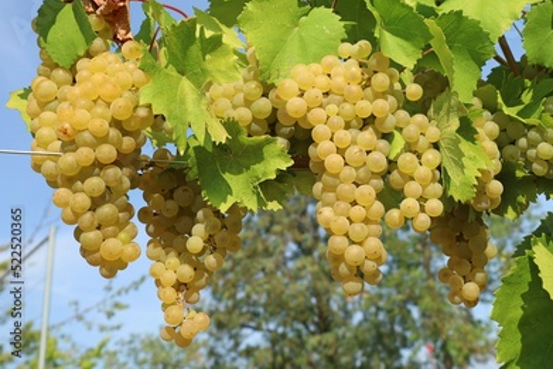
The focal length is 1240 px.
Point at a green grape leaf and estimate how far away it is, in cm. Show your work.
Pixel: (188, 79)
Edges: (183, 150), (194, 19)
Size in the image = √((194 - 183)² + (150 - 19)²) = 131 px
True size ≈ 9.7 cm
Depth = focal length × true size / size in the image = 1240 × 9.7 / 131 = 91.8 cm
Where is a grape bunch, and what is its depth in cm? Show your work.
Pixel: (92, 144)
Edges: (92, 17), (103, 274)
Size in the image = √((103 - 92)² + (274 - 17)²) = 257 px
True size ≈ 19.2 cm
Depth = focal length × true size / size in the image = 1240 × 19.2 / 257 = 92.6 cm
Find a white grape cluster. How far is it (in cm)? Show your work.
Pixel: (347, 149)
Edges: (251, 50), (420, 231)
Size in the image = √((420 - 251)² + (231 - 50)²) = 248 px
True size ≈ 18.5 cm
Depth = focal length × true size / size in the image = 1240 × 18.5 / 248 = 92.5 cm
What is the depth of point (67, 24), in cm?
94.4
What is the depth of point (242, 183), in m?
0.932
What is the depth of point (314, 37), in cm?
95.0
